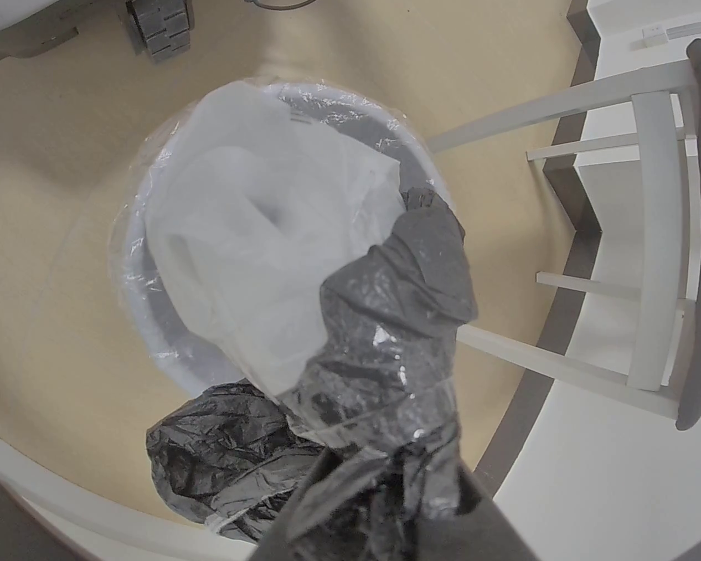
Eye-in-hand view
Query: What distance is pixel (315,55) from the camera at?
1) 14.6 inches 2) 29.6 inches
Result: 1) 14.6 inches
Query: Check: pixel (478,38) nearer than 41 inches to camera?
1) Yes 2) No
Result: 1) Yes
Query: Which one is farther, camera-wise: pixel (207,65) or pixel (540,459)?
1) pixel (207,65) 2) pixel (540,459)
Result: 2) pixel (540,459)
